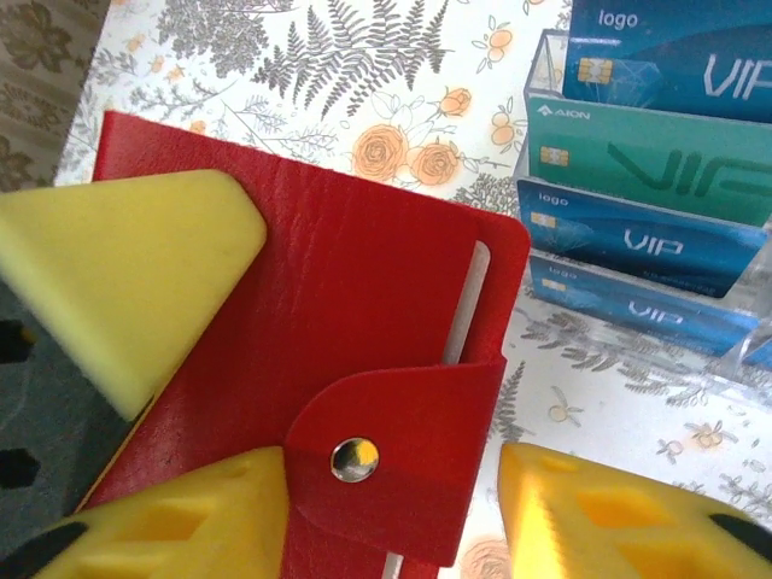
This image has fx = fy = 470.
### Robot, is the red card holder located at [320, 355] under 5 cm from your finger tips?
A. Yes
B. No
A.

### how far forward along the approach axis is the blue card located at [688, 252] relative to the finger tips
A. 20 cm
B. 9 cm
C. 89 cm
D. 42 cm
B.

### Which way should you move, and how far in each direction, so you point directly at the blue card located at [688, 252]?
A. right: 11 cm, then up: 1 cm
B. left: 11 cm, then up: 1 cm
A.

